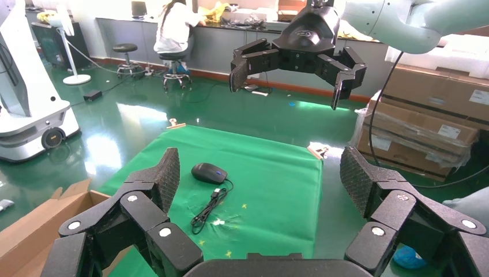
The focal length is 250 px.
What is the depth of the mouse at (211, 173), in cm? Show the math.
Actual size ≈ 10.8 cm
Edge pixels: (192, 168), (226, 178)
Apparent size = √((226 − 192)² + (178 − 168)²) = 35 px
Distance from the camera = focal length × actual size / apparent size = 250 × 10.8 / 35 = 77.1 cm
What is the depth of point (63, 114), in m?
2.126
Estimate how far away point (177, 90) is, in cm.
325.6
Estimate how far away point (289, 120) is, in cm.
262.9
